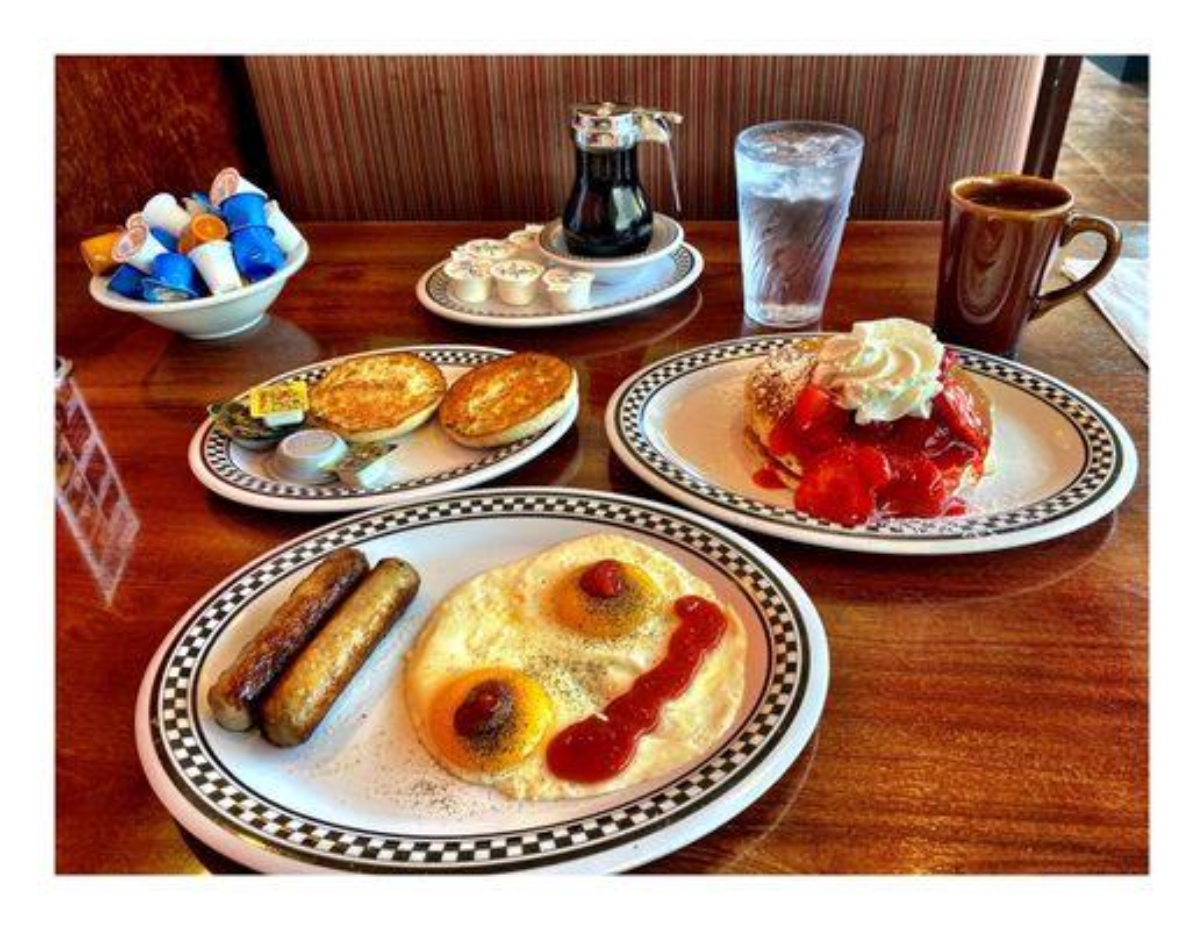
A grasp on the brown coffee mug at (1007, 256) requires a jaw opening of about 0.089 m.
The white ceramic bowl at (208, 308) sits 0.782 m from the camera.
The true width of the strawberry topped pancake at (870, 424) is 0.129 m.
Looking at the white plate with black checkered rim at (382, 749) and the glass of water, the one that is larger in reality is the white plate with black checkered rim.
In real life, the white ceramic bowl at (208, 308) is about 0.129 m long.
